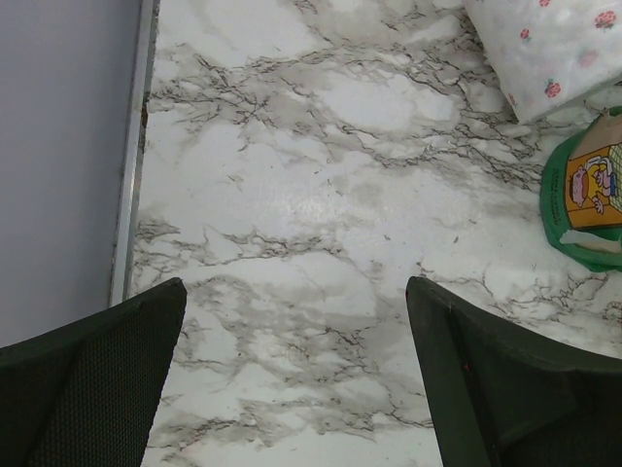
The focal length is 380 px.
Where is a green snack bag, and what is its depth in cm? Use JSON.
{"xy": [581, 175], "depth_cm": 24.5}
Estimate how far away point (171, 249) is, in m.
0.33
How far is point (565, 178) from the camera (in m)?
0.26
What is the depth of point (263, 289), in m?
0.32
